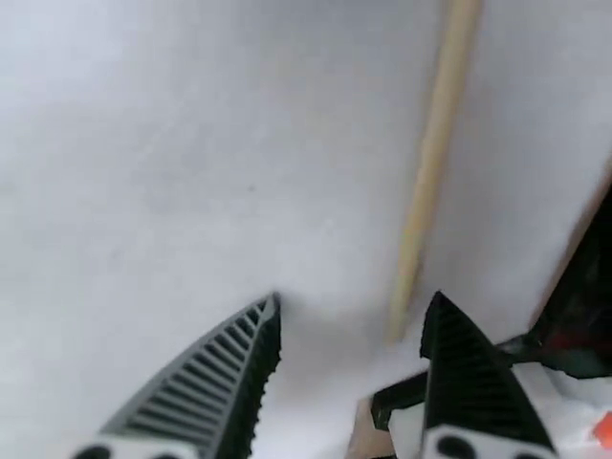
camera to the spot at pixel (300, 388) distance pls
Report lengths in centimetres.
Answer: Its depth is about 15.7 centimetres.
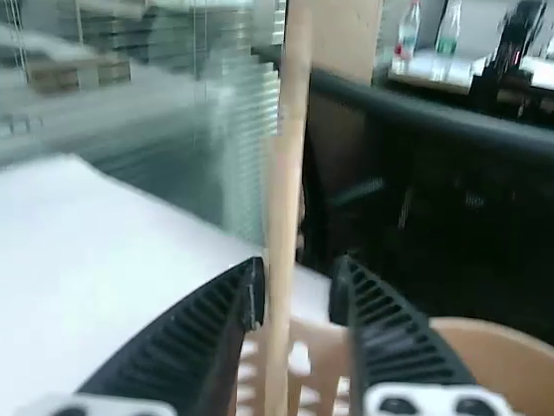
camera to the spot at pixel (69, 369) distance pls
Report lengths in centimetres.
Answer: Its depth is about 32.9 centimetres.
